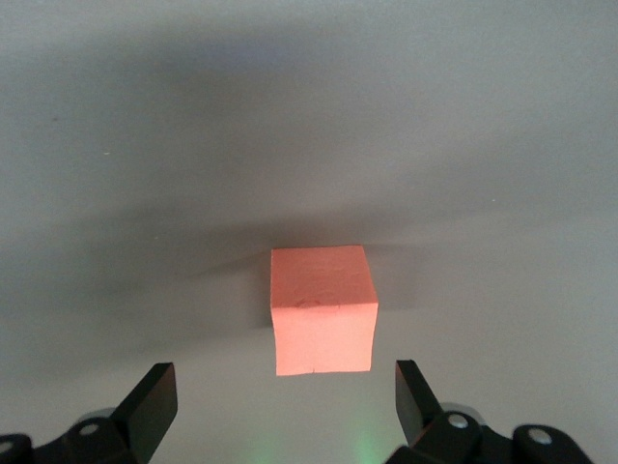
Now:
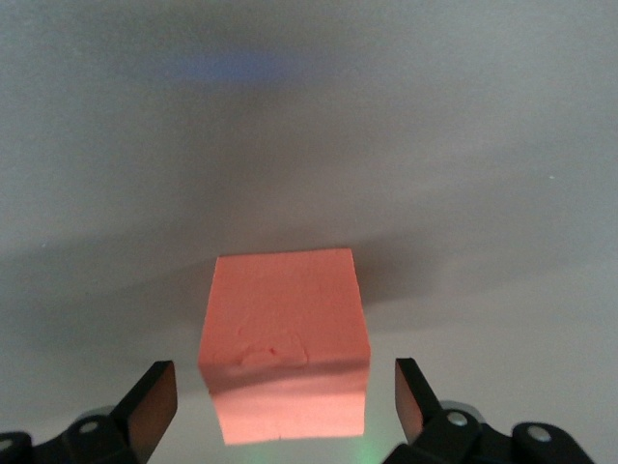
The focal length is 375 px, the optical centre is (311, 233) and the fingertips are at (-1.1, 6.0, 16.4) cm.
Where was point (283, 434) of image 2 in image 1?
[316, 368]
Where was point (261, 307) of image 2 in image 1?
[306, 279]
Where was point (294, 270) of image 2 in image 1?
[325, 258]
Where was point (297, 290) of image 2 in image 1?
[328, 269]
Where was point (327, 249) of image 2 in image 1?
[347, 245]
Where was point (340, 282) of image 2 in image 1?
[356, 266]
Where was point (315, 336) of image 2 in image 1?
[342, 295]
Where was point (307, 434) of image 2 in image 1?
[332, 369]
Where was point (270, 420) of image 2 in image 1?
[309, 355]
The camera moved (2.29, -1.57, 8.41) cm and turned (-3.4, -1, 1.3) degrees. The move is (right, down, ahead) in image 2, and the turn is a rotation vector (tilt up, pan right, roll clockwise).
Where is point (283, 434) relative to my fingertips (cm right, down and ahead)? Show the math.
Same point in image 1: (316, 368)
Lens distortion: small
With the camera's turn undone = (316, 368) rotated by (3.4, 1, -1.3) degrees = (325, 343)
Disparity in y = 343 - 434 = -91 px
Pixels from centre = 343 - 233 = 110 px
Depth = (focal length × move down - pixels from centre × move ahead) / disparity = (375 × (-1.57) - 110 × 8.41) / (-91) = (-588.75 - 925.1) / (-91) = -1513.85 / (-91) = 16.6 cm
Right of the camera = (x - centre x) × depth / focal length = (283 - 311) × 16.6 / 375 = -1.2 cm
Down from the camera = (y - centre y) × depth / focal length = (434 - 233) × 16.6 / 375 = 8.9 cm
From the fingertips = (right, down, depth) - fingertips = (-1.2, 8.9, 16.6) - (-1.1, 6.0, 16.4) = (-0.1, 2.9, 0.2) cm
If I closed now, would that point be between the fingertips? no
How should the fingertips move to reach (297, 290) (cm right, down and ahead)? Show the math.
Same point in image 1: (328, 269)
Lens distortion: small
With the camera's turn undone = (328, 269) rotated by (3.4, 1, -1.3) degrees = (335, 246)
Disparity in y = 246 - 290 = -44 px
Pixels from centre = 246 - 233 = 13 px
Depth = (focal length × move down - pixels from centre × move ahead) / disparity = (375 × (-1.57) - 13 × 8.41) / (-44) = (-588.75 - 109.33) / (-44) = -698.08 / (-44) = 15.9 cm
Right of the camera = (x - centre x) × depth / focal length = (297 - 311) × 15.9 / 375 = -0.6 cm
Down from the camera = (y - centre y) × depth / focal length = (290 - 233) × 15.9 / 375 = 2.4 cm
From the fingertips = (right, down, depth) - fingertips = (-0.6, 2.4, 15.9) - (-1.1, 6.0, 16.4) = (0.5, -3.6, -0.5) cm
If I closed now, would that point be between the fingertips? no
